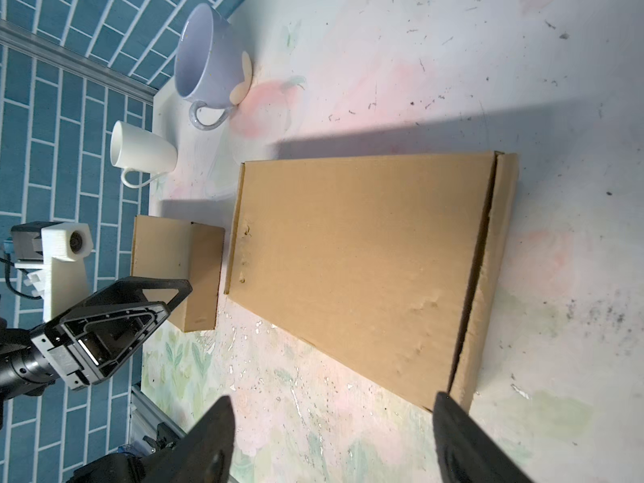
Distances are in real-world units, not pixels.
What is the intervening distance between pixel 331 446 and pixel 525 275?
24.9cm

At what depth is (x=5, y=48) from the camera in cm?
59.7

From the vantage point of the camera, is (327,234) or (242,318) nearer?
(327,234)

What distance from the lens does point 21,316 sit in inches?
23.36

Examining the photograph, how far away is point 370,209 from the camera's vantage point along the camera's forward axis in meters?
0.216

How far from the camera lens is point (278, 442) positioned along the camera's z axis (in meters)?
0.341

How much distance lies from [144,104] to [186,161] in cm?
34.7

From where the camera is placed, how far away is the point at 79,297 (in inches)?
11.26

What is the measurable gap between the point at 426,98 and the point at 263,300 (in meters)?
0.246

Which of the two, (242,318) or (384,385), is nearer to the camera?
(384,385)

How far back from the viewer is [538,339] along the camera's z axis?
18.1cm

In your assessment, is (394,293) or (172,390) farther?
(172,390)

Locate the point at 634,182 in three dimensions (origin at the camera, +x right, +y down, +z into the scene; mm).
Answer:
(187, -33, 160)

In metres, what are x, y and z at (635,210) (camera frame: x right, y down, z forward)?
(0.187, -0.018, 0.158)

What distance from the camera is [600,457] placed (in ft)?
0.513

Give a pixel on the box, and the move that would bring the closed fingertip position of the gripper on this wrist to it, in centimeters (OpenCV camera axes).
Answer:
(354,259), offset (2.5, -4.0, 13.1)

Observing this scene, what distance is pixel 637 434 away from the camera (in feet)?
0.485

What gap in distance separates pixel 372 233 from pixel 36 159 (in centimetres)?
79.0
